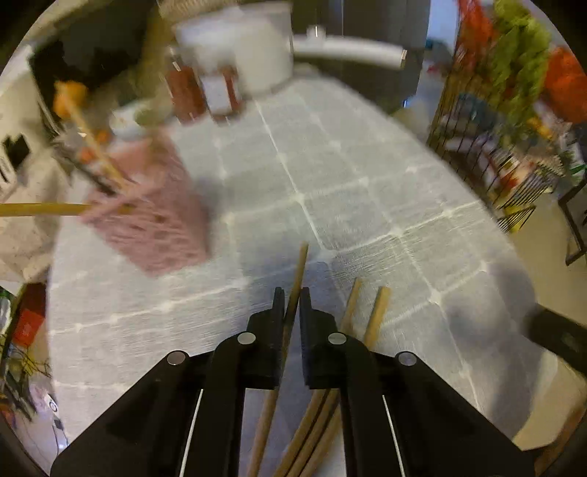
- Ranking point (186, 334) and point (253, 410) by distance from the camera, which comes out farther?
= point (186, 334)
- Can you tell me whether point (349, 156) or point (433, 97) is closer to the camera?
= point (349, 156)
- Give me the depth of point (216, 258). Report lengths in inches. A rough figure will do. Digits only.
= 8
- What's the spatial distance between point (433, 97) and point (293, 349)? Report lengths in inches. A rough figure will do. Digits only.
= 66
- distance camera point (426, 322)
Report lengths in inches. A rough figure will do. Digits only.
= 6
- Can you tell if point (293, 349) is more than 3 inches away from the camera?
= Yes.
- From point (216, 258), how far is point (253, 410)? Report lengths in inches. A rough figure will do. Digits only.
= 5
